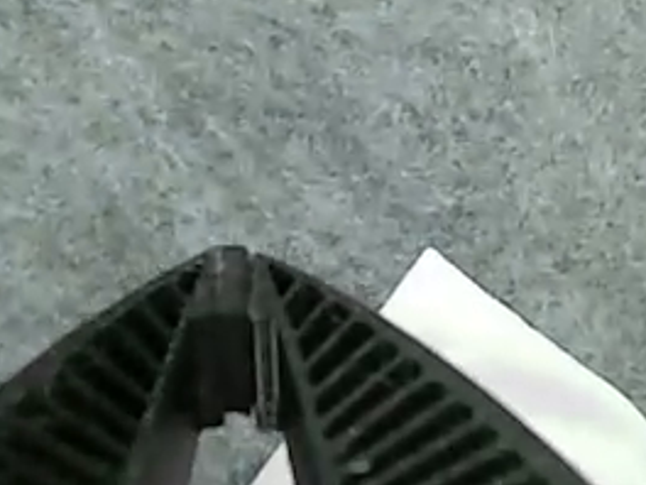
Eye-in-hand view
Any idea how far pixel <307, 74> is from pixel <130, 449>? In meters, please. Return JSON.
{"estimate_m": 0.080}
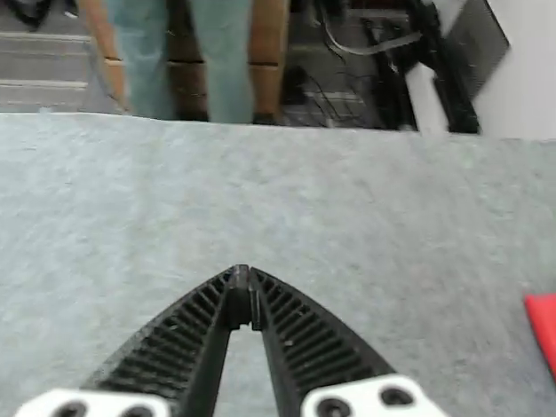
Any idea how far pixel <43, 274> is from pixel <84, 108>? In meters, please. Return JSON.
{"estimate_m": 1.207}
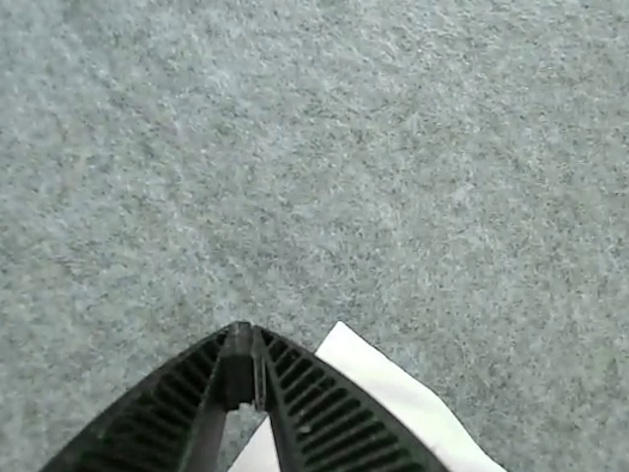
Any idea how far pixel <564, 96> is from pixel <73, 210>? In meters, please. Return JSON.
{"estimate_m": 0.180}
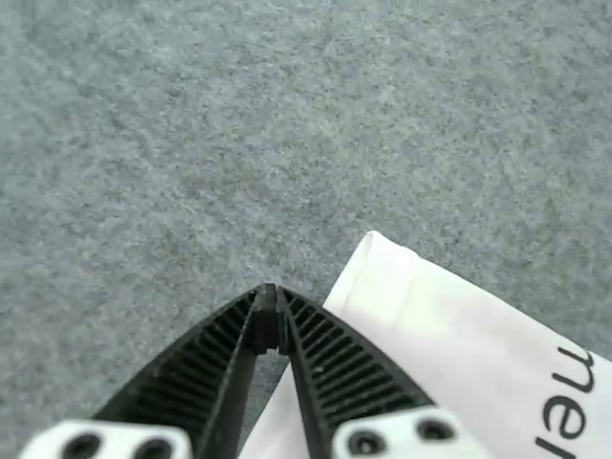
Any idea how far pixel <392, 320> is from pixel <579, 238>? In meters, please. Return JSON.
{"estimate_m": 0.083}
